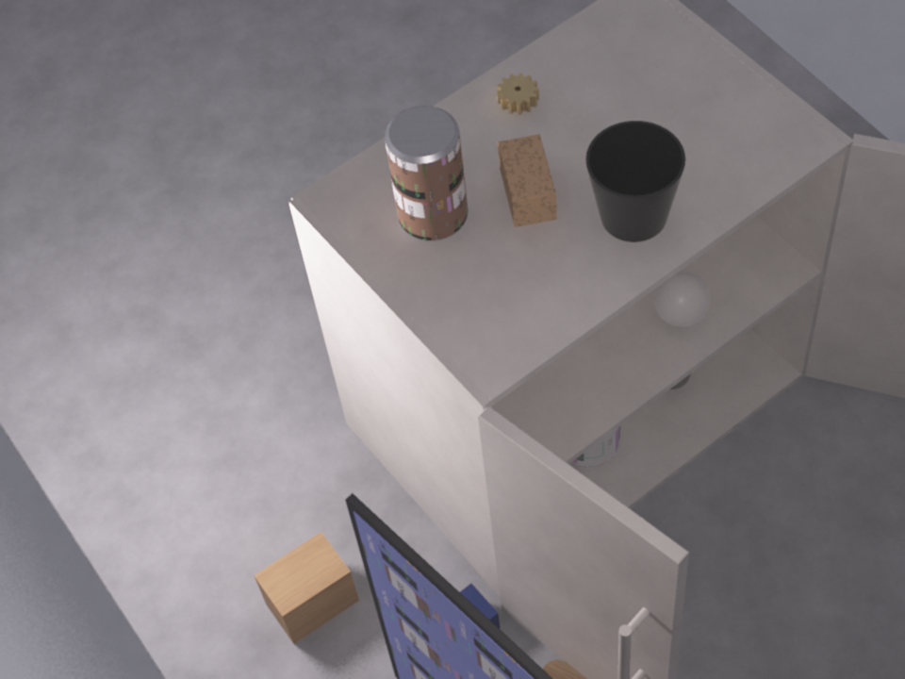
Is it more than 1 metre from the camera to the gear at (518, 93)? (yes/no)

yes

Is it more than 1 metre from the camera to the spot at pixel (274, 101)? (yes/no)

yes

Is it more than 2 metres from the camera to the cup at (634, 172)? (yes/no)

no

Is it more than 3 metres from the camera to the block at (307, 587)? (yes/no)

no

